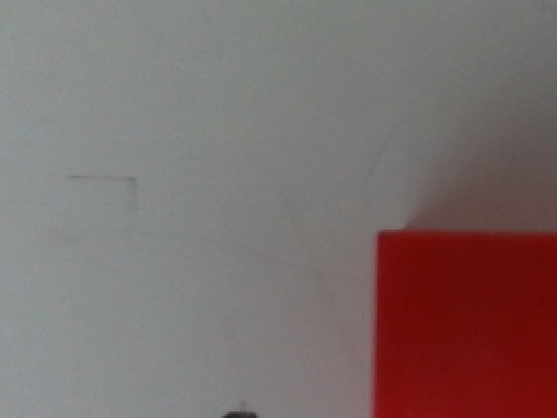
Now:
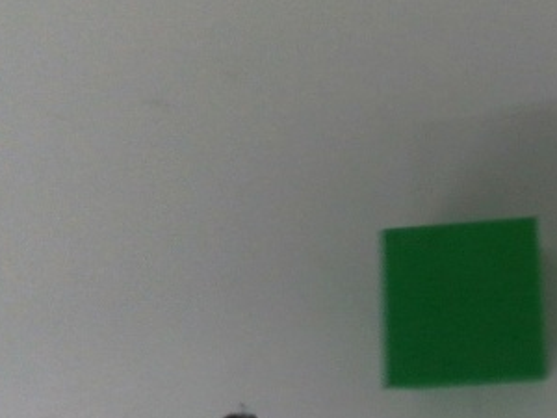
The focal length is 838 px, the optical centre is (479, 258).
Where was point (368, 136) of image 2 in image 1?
out of view
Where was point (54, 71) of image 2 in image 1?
out of view
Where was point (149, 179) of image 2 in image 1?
out of view
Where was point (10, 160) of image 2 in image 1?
out of view
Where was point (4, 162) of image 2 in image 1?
out of view
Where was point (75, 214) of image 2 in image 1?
out of view
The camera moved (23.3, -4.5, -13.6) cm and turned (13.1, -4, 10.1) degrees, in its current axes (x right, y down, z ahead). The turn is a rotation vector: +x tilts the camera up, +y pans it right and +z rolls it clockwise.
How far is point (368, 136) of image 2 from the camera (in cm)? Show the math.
Match in image 1: out of view, so can't triangulate
Depth by eye ≈ 32.2 cm
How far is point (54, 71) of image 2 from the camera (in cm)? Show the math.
Match in image 1: out of view, so can't triangulate
Depth by eye ≈ 33.3 cm
